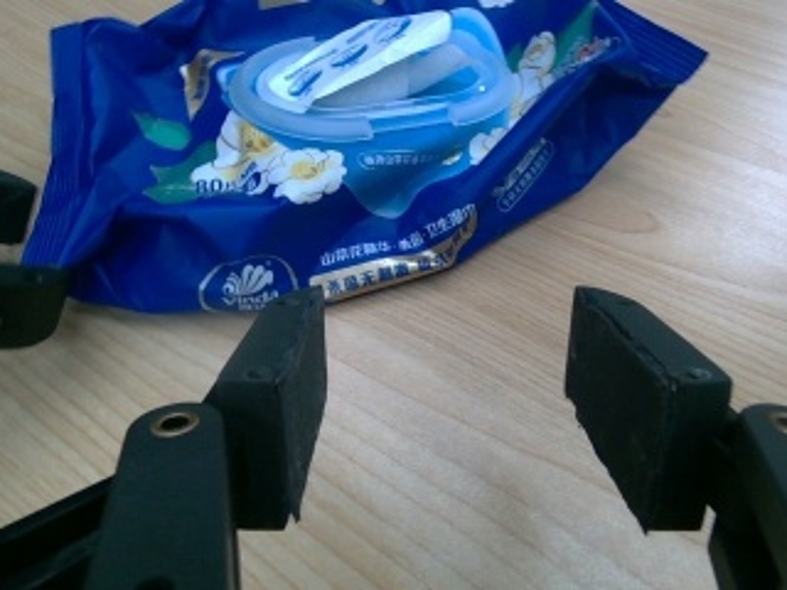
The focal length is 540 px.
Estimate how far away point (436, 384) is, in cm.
15.7
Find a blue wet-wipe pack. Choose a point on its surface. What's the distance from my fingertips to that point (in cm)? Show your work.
Where the fingertips would meet: pixel (446, 325), depth ≈ 11.2 cm
Blue wet-wipe pack: pixel (303, 141), depth ≈ 16.8 cm
Ahead = object depth − fingertip depth = 16.8 − 11.2 = 5.6 cm
Right of the fingertips ≈ -4.0 cm
Down from the fingertips ≈ -5.5 cm
Straight-line distance = √(ahead² + right² + down²) = √(5.6² + (-4.0)² + (-5.5)²) = 8.8 cm
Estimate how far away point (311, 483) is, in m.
0.141
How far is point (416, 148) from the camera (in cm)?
16.5
